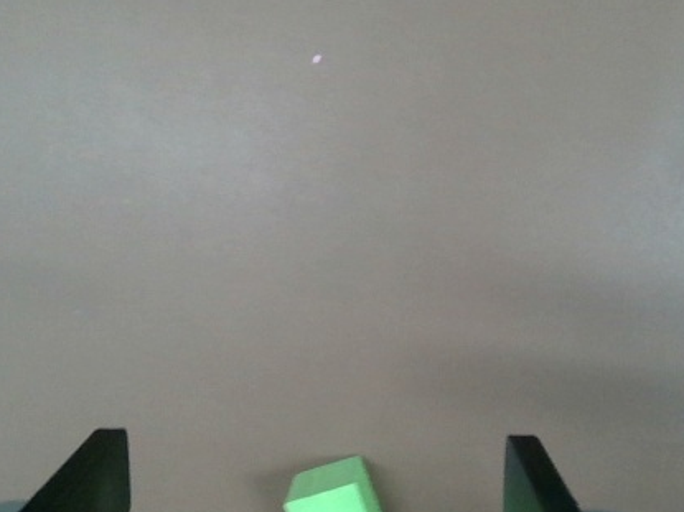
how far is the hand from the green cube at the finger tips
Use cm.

37.3 cm

